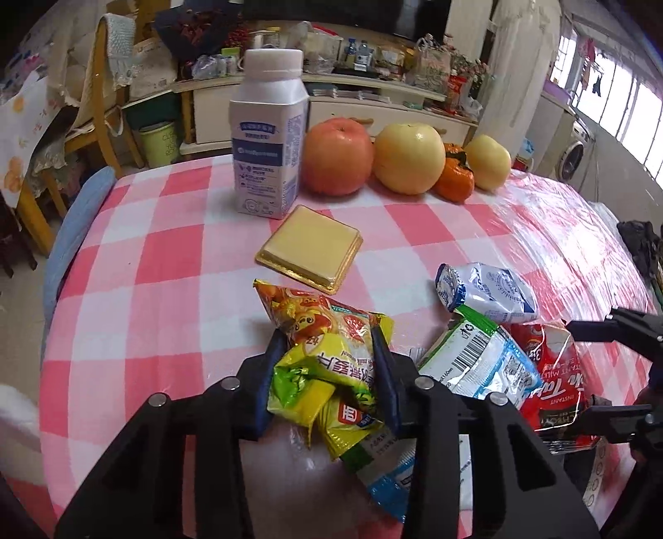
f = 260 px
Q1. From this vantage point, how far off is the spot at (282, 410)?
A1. 8 centimeters

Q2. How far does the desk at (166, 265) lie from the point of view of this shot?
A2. 16 centimeters

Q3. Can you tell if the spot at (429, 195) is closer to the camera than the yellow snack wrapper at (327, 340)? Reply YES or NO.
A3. NO

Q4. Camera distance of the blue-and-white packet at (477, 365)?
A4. 10 centimeters

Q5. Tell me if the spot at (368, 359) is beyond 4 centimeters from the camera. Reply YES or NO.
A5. YES

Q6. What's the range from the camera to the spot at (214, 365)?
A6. 12 centimeters

